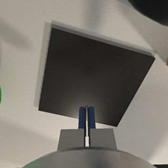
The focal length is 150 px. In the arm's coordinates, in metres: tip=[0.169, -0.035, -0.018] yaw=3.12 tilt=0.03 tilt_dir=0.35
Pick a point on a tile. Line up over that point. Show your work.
Tile: at (91, 77)
Spot straight below the gripper: (87, 88)
Offset right in the image ≈ 0.004 m
Offset up in the image ≈ 0.015 m
Image right, in the arm's axes = (cos(yaw), sin(yaw)) = (cos(3.12), sin(3.12)) = (-1.000, 0.022)
Image up, in the arm's axes = (-sin(yaw), cos(yaw)) = (-0.022, -1.000)
Move = offset right × image right + offset up × image up = 0.004 × (-1.000, 0.022) + 0.015 × (-0.022, -1.000) = (-0.004, -0.015) m
New position = tip + move = (0.169, -0.035) + (-0.004, -0.015) = (0.165, -0.050) m
Length of the move = √((-0.004)² + (-0.015)²) = 0.016 m
Lined up to begin with (within 0.02 m)? 0.016 < 0.02, so yes
